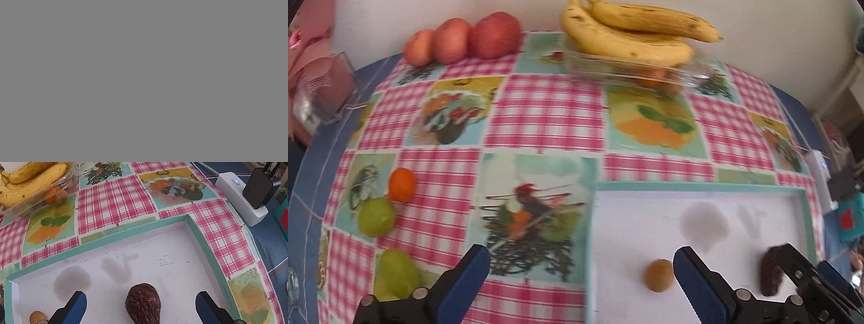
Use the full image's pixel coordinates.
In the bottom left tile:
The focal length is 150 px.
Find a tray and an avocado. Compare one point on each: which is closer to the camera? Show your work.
Tray: at (199, 240), depth ≈ 17.4 cm
Avocado: at (144, 309), depth ≈ 13.6 cm
Depths: 13.6 < 17.4
Closer to the camera: avocado
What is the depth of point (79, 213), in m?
0.23
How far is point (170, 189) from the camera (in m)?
0.24
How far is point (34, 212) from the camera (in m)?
0.25
